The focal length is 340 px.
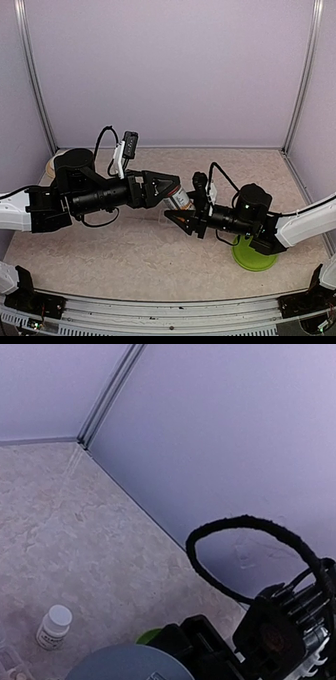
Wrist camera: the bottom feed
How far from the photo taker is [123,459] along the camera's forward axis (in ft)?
2.85

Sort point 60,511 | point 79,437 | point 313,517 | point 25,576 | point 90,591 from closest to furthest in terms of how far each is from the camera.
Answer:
point 25,576, point 90,591, point 60,511, point 313,517, point 79,437

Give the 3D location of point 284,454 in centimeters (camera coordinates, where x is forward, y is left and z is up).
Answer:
(65.2, -23.5, 12.1)

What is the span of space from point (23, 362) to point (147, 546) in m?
0.45

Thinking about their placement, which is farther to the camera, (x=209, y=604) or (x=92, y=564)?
(x=209, y=604)

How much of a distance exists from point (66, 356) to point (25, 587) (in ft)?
1.61

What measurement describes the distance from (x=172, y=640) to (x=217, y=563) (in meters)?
0.60

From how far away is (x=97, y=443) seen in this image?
0.91m

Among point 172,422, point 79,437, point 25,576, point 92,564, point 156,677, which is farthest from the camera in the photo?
point 79,437

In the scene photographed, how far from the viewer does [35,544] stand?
1.657 ft

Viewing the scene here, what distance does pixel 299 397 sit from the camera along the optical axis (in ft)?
2.02

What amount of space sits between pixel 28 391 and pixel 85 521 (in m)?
0.31

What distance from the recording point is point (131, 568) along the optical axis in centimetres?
58.8

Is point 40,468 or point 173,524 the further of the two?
point 173,524

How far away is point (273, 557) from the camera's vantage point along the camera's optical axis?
69.9cm

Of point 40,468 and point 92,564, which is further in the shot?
point 40,468

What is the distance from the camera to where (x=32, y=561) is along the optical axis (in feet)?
1.56

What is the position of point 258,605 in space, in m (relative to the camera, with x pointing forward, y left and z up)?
(0.139, -0.039, -0.040)

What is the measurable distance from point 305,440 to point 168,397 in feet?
1.09

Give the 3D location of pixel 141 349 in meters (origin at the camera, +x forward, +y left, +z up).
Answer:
(0.778, 0.074, 0.404)

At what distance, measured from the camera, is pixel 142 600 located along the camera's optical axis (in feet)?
1.77

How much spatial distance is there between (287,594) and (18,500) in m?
0.54

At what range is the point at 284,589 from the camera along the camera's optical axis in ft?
0.44
